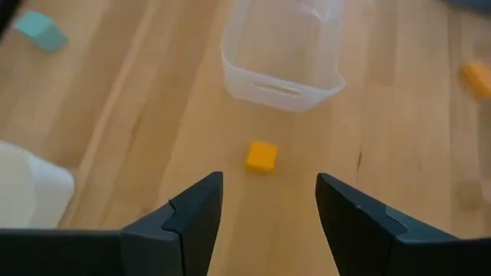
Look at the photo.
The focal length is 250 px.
What's the distance from the claw tips to the teal block at pixel column 34, row 25?

349 mm

What's the distance from the claw tips to the orange block at pixel column 263, row 150?

178 mm

